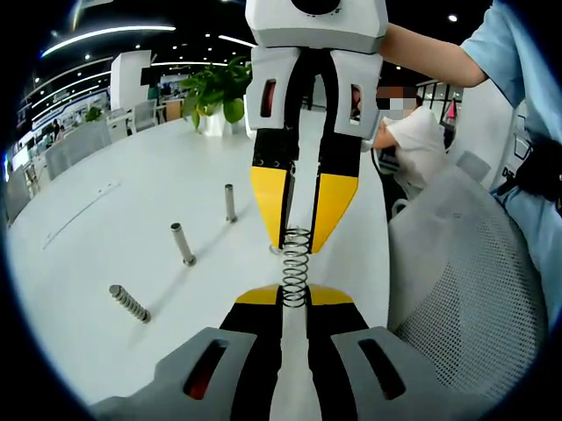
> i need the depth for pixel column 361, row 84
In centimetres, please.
8.5 centimetres, roughly.
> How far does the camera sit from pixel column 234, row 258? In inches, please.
Approximately 8.4 inches.
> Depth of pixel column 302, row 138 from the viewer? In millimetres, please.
Around 686 millimetres.
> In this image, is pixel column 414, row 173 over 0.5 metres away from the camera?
Yes
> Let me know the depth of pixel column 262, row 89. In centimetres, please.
I'd say 9.6 centimetres.
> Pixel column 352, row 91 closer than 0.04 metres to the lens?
No
